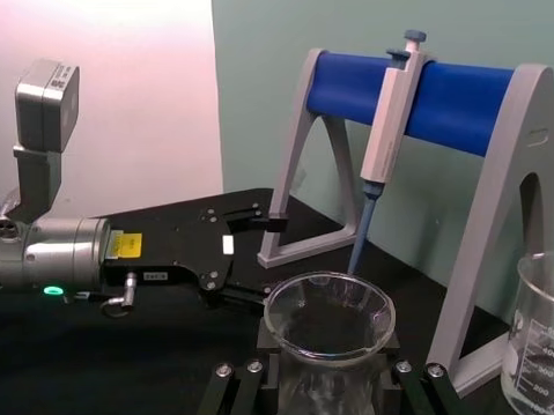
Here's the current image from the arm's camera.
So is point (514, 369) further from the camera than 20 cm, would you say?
yes
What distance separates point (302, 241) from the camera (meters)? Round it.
about 0.68 m
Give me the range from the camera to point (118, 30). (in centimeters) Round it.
about 93 cm
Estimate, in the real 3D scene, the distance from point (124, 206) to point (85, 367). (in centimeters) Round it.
about 68 cm
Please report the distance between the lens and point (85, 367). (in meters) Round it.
about 0.43 m
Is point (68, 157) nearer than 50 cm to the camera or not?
no
